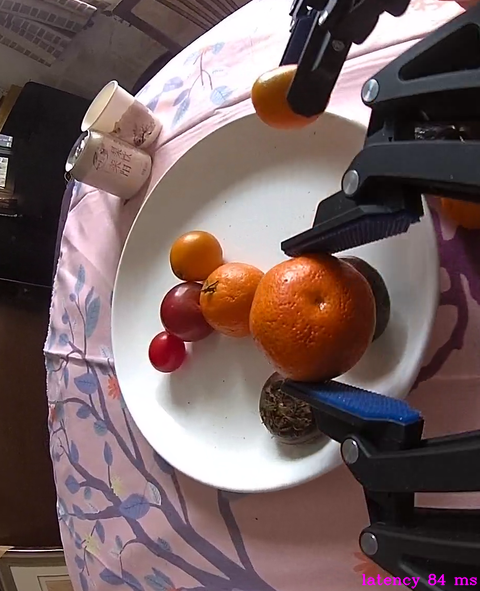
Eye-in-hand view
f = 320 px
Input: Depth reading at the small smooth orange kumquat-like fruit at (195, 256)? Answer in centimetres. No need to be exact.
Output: ~21 cm
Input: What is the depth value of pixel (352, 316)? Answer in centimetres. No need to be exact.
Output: ~10 cm
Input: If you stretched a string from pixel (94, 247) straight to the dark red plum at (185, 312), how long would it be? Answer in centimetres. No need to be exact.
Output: ~26 cm
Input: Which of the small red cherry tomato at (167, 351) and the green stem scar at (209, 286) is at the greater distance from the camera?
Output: the small red cherry tomato
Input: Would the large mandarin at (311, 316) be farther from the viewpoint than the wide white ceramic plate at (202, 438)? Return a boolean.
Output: false
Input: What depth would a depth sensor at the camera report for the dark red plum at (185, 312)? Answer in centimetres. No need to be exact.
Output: ~20 cm
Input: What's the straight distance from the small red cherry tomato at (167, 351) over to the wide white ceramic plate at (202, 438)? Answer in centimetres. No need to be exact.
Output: ~7 cm
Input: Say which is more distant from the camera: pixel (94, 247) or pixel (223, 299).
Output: pixel (94, 247)
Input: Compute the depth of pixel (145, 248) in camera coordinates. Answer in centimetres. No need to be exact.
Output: ~28 cm
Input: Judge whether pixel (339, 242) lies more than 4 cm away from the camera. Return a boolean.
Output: true
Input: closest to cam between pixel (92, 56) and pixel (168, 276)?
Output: pixel (168, 276)
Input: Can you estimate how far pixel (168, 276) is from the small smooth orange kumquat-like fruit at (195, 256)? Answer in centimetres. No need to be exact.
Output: ~7 cm
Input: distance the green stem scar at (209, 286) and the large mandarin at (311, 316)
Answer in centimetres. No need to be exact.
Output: ~10 cm
